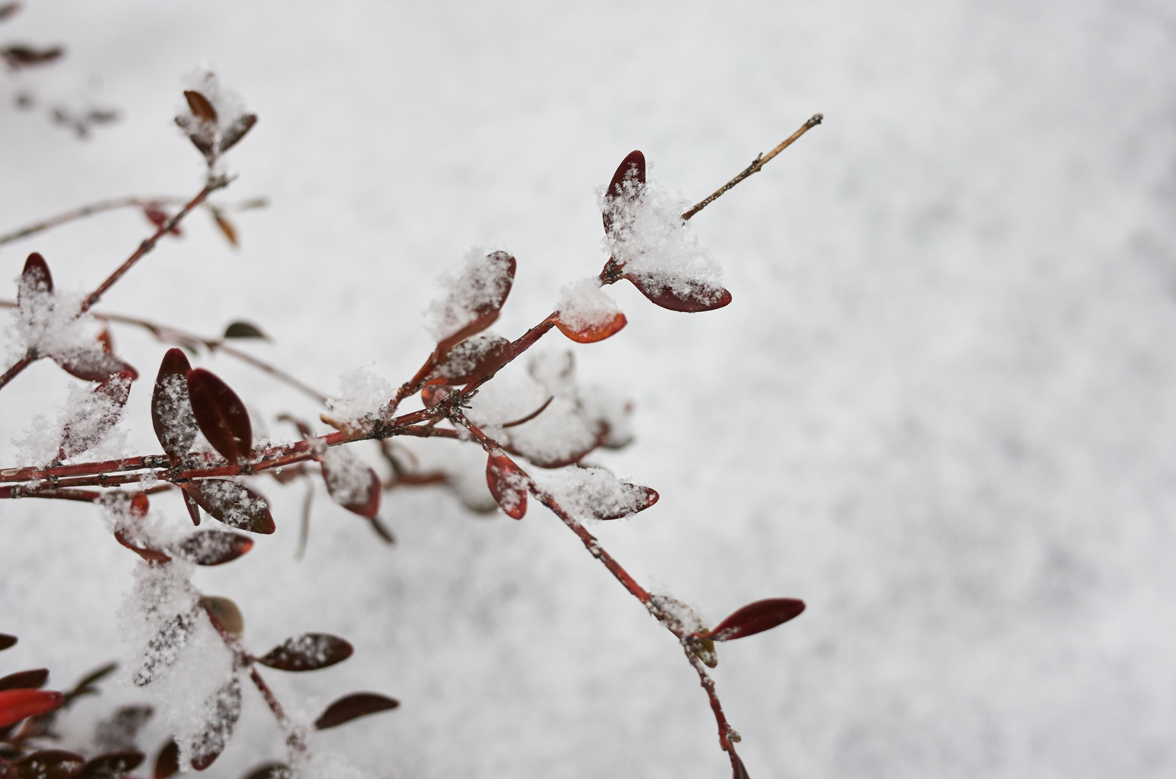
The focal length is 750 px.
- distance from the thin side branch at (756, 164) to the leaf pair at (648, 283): 1 inch
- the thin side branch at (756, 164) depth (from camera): 4 inches
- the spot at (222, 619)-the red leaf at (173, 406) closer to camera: the red leaf at (173, 406)
